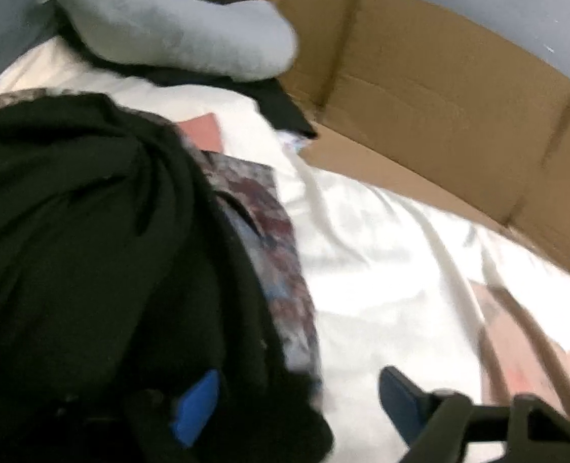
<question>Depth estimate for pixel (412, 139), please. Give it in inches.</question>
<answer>Maybe 18.4 inches.</answer>
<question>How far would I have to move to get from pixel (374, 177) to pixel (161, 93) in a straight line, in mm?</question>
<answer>Around 274 millimetres.</answer>
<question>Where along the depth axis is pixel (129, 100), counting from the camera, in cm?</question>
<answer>The camera is 32.4 centimetres from pixel (129, 100).</answer>
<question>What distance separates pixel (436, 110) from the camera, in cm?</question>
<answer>It's roughly 43.1 centimetres from the lens.</answer>
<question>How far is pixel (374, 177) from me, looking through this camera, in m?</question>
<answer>It's 0.470 metres away.</answer>
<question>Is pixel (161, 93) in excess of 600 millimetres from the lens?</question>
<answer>No</answer>
